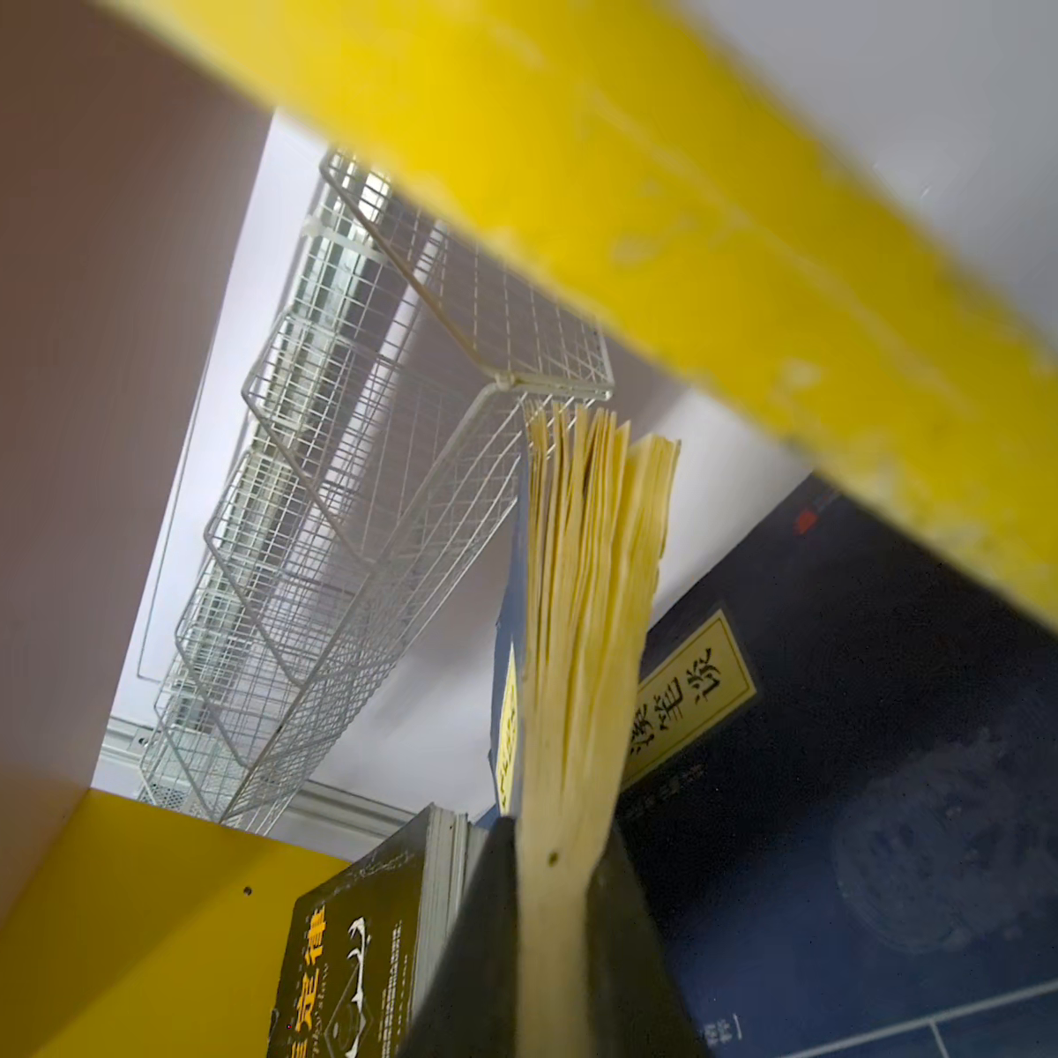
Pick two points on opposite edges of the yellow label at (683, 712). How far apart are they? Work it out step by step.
Actual size ≈ 2.6 cm
Opposite edges: (653, 672), (700, 735)
Size in pixels = √((700 − 653)² + (735 − 672)²) = 79 px
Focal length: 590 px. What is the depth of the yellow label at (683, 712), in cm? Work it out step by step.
Distance = focal length × actual size / size in pixels = 590 × 2.6 / 79 = 19.4 cm
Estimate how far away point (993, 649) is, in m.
0.13
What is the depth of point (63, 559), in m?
0.19
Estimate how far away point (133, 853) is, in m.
0.40
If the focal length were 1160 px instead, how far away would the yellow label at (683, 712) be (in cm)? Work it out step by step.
Distance = focal length × actual size / size in pixels = 1160 × 2.6 / 79 = 38.2 cm
